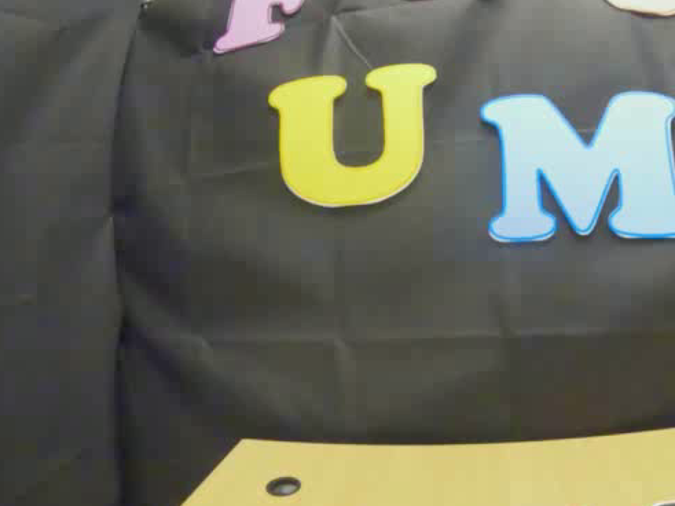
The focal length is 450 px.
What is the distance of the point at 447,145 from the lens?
2.863 feet

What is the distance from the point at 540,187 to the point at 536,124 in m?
0.153

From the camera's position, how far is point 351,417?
858 millimetres

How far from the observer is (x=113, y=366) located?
1.030 m

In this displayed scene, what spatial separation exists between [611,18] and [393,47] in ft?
1.662

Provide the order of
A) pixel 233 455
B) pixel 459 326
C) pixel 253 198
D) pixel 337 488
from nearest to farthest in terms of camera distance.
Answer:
pixel 337 488
pixel 233 455
pixel 459 326
pixel 253 198

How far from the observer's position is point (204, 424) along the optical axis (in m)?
0.960

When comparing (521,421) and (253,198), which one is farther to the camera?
(253,198)

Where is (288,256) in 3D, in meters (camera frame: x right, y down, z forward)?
(-0.108, 0.006, 0.949)

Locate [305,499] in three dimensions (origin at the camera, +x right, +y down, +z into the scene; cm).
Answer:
(-6.6, 38.7, 53.4)

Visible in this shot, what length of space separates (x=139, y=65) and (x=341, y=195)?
881 mm

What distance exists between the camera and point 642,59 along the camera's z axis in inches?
28.18

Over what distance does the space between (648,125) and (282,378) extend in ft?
3.249

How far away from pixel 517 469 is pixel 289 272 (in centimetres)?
62.9

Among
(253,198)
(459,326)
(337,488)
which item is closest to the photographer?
(337,488)

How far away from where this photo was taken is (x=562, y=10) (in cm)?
77.4

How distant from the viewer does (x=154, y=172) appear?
1.092 m

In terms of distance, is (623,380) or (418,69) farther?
(418,69)

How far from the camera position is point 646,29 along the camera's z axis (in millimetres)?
711

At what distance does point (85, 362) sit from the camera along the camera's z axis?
954mm

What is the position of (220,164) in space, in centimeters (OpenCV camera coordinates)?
(-29.2, -24.8, 103.6)

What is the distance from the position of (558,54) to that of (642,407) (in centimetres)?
88.4

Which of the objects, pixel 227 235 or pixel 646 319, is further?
pixel 227 235
